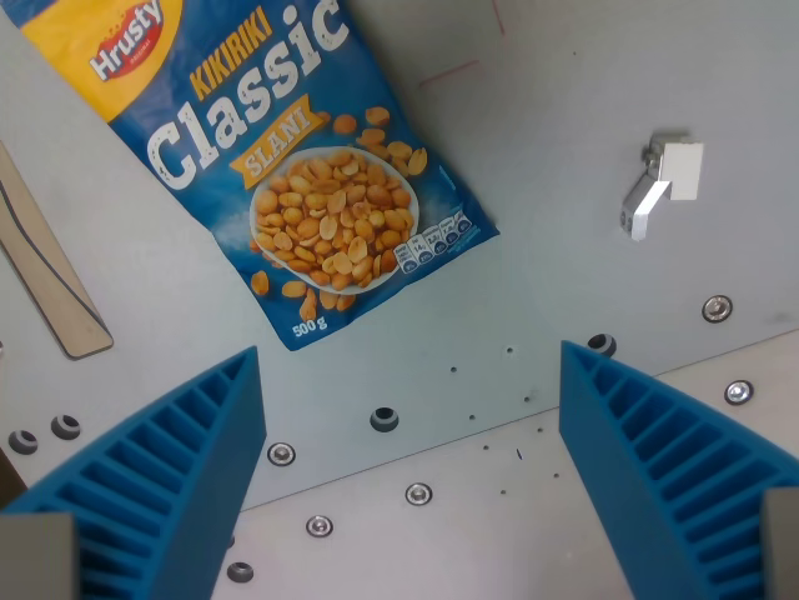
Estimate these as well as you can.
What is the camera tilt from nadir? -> 22°.
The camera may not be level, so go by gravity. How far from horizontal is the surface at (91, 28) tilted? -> 6°.
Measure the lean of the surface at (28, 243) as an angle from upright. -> 89°.
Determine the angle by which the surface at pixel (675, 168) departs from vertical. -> 89°.
